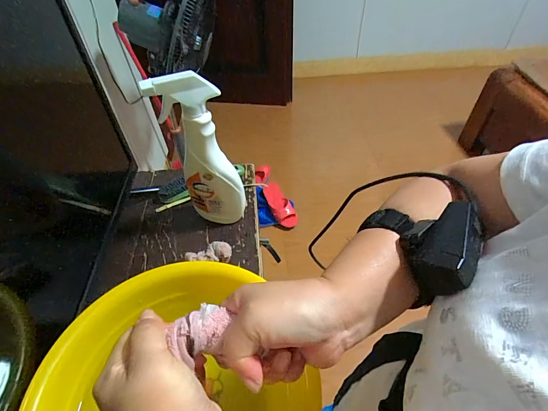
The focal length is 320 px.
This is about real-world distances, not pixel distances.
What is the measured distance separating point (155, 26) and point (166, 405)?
1.10 meters

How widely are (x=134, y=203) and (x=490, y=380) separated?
0.58 m

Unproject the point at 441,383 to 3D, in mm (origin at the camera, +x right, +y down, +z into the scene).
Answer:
(100, 107, 192)

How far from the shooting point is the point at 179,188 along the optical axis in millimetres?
613

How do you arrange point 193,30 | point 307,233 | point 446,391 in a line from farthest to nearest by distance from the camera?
point 307,233, point 193,30, point 446,391

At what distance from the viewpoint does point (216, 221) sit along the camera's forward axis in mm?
579

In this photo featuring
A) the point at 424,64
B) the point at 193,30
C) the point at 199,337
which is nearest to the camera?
the point at 199,337

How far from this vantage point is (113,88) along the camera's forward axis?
1.22 m

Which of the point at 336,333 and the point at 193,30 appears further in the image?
the point at 193,30

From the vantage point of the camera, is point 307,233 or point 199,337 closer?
point 199,337

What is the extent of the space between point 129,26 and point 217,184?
814 mm

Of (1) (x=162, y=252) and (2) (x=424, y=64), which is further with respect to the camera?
(2) (x=424, y=64)

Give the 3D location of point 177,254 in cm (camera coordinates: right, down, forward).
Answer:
(-16.2, 8.2, 54.7)

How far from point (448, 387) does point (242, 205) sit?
0.42m

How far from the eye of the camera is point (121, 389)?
19.2 centimetres

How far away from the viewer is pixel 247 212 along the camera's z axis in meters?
0.60

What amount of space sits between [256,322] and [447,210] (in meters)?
0.17

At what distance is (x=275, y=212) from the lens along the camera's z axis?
1.51m

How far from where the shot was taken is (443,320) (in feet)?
0.70

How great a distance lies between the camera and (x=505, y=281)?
192mm

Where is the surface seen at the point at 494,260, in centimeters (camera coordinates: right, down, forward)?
(14.2, 3.5, 20.6)

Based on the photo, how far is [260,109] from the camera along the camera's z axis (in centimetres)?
219.6

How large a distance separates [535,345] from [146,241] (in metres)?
0.54
